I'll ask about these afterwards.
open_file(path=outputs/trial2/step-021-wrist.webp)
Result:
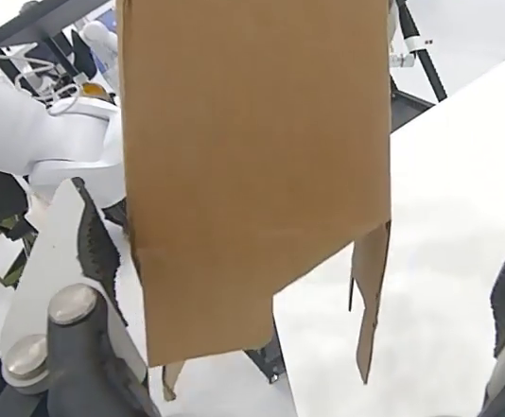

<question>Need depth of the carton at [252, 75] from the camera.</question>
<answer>12.6 centimeters</answer>
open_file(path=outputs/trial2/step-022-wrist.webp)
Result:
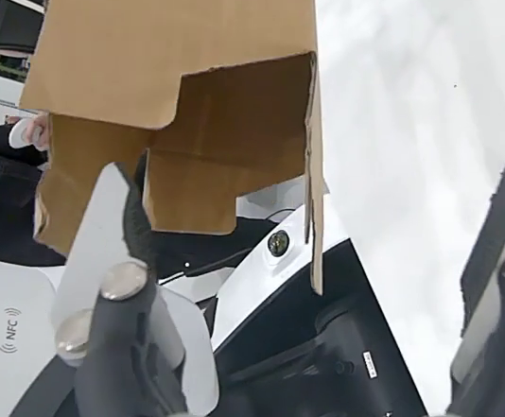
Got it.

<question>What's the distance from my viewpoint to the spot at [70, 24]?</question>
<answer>12.8 centimeters</answer>
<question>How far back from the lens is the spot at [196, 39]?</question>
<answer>13.4 centimeters</answer>
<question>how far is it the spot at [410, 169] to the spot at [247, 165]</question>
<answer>16.2 centimeters</answer>
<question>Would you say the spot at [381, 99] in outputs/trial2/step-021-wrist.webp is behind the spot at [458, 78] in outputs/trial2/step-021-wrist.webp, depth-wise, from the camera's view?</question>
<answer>nope</answer>
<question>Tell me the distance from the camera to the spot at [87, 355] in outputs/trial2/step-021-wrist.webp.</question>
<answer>8.1 centimeters</answer>
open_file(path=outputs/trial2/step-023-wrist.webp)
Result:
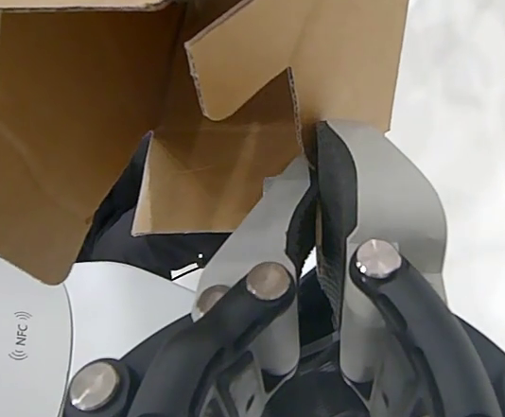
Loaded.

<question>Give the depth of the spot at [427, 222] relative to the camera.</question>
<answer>9.0 centimeters</answer>
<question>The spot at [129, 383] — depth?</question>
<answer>7.7 centimeters</answer>
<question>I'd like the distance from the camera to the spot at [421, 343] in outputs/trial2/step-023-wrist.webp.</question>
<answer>7.1 centimeters</answer>
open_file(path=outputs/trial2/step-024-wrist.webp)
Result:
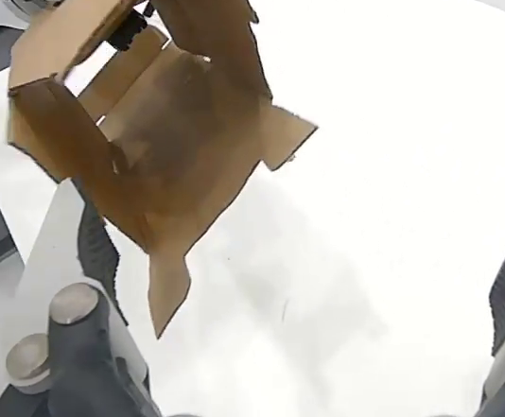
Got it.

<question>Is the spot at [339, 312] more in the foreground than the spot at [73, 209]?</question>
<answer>nope</answer>
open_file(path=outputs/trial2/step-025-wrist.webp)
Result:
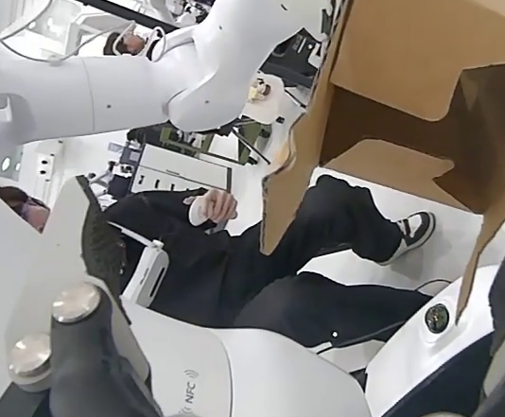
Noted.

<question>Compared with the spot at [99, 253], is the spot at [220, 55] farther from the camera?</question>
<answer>yep</answer>
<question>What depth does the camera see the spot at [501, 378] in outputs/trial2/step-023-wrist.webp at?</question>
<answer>7.0 centimeters</answer>
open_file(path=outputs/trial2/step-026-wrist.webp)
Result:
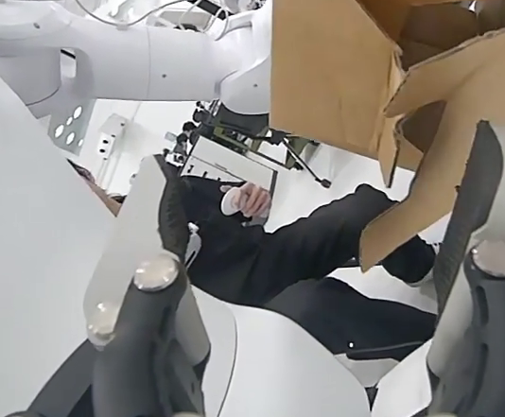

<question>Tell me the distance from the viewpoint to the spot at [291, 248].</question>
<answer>99.1 centimeters</answer>
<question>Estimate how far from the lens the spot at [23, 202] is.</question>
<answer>34.7 centimeters</answer>
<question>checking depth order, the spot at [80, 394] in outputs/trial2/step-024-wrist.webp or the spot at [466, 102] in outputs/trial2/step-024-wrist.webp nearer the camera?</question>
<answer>the spot at [80, 394] in outputs/trial2/step-024-wrist.webp</answer>
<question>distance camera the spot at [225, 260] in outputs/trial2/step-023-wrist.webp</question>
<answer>9.5 centimeters</answer>
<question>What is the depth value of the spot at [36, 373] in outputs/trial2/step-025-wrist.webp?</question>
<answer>8.4 centimeters</answer>
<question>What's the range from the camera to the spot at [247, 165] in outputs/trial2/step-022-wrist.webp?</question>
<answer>20.4 centimeters</answer>
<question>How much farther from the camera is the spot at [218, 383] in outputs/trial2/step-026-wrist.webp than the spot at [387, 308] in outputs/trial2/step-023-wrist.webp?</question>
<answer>31.7 centimeters</answer>
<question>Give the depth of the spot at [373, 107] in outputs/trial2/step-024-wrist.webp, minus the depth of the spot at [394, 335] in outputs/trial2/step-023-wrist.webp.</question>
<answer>38.7 centimeters</answer>
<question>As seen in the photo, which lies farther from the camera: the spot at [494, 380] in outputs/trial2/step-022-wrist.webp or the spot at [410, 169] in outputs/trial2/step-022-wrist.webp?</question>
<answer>the spot at [410, 169] in outputs/trial2/step-022-wrist.webp</answer>
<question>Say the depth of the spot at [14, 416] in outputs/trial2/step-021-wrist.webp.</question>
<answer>8.6 centimeters</answer>
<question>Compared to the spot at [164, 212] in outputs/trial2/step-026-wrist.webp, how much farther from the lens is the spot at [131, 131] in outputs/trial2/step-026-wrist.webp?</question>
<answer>356.1 centimeters</answer>
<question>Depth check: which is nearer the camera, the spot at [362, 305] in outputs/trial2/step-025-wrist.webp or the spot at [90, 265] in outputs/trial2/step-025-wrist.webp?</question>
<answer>the spot at [90, 265] in outputs/trial2/step-025-wrist.webp</answer>
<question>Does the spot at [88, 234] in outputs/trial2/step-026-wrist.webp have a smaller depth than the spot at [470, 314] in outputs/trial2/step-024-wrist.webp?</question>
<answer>nope</answer>
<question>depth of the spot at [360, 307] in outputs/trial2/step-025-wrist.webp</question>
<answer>85.2 centimeters</answer>
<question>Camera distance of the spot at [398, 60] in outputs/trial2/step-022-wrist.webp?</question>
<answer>34.3 centimeters</answer>
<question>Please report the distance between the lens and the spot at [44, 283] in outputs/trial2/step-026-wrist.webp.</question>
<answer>35.0 centimeters</answer>
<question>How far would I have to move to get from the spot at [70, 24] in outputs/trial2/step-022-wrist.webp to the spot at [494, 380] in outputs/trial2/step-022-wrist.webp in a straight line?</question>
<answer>12.9 centimeters</answer>
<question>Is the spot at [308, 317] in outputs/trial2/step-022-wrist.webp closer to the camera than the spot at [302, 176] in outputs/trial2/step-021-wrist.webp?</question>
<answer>nope</answer>
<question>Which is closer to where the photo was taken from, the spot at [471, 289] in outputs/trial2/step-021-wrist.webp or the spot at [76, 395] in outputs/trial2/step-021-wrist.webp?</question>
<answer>the spot at [76, 395] in outputs/trial2/step-021-wrist.webp</answer>
